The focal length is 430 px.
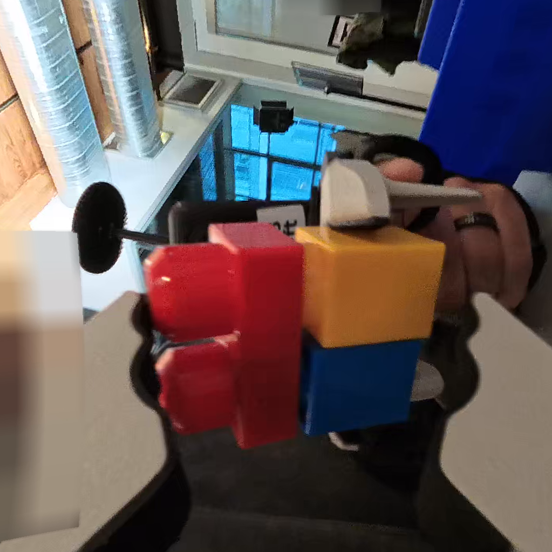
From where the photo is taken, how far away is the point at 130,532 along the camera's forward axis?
0.06 m

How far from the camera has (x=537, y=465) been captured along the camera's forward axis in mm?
66

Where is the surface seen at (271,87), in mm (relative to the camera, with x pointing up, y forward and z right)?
(2076, 5200, -31)

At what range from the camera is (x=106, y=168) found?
3715 millimetres

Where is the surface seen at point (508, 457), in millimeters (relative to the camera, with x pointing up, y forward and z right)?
(-31, 67, 39)

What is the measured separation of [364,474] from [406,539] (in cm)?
8.9

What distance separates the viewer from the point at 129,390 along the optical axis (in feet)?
0.28

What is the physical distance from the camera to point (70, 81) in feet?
10.16

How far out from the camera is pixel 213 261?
0.13 metres

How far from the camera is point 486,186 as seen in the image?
0.23 metres

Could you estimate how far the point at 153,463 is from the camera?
70 mm

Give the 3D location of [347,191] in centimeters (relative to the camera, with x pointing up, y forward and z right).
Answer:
(2.5, 14.1, 2.3)

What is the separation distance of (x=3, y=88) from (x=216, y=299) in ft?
13.30

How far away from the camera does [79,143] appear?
130.30 inches
